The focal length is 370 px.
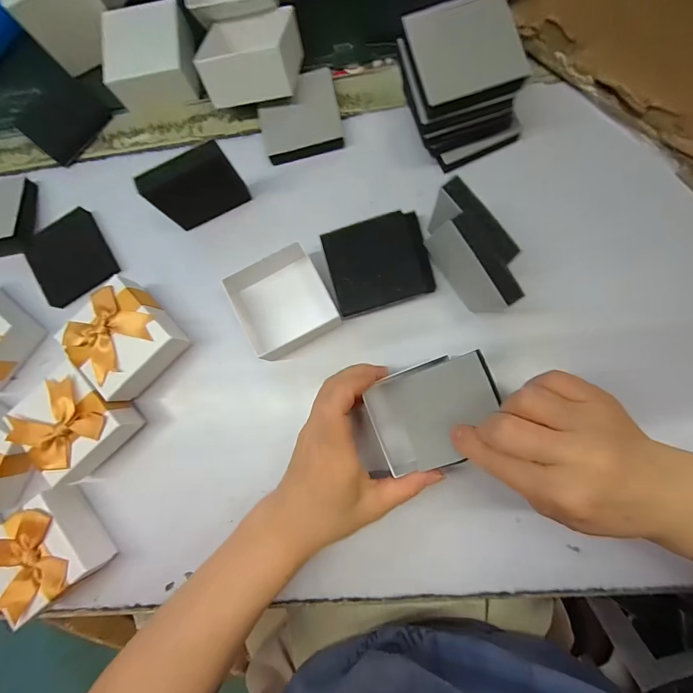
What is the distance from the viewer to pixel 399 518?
0.274 meters

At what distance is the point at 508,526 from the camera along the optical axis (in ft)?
0.880

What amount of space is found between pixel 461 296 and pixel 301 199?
0.527ft

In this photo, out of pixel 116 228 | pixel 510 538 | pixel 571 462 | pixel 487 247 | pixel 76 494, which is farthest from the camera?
pixel 116 228

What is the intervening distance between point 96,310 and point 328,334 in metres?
0.177

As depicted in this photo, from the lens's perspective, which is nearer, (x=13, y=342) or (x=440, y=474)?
(x=440, y=474)

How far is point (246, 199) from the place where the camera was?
12.65 inches

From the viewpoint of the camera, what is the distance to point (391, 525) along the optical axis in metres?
0.275

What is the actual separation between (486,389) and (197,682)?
245 mm

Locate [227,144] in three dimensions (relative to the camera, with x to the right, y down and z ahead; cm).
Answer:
(-10.4, -17.7, 32.7)

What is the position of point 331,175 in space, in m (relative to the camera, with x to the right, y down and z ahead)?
(-0.012, -0.148, 0.321)

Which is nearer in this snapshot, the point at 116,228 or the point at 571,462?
the point at 571,462

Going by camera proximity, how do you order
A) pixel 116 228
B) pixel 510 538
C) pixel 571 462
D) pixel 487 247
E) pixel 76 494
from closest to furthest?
pixel 571 462
pixel 487 247
pixel 510 538
pixel 76 494
pixel 116 228

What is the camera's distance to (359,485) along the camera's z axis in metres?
0.234

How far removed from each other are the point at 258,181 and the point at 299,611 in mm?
388

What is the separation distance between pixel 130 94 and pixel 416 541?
0.440 meters

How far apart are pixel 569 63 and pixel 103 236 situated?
409 mm

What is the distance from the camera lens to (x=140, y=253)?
32.4 cm

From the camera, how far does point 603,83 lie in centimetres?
28.6

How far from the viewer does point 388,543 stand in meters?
0.277

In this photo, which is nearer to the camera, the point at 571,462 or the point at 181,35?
the point at 571,462

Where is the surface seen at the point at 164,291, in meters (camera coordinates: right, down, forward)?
(-0.158, -0.047, 0.321)

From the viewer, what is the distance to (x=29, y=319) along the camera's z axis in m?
0.312
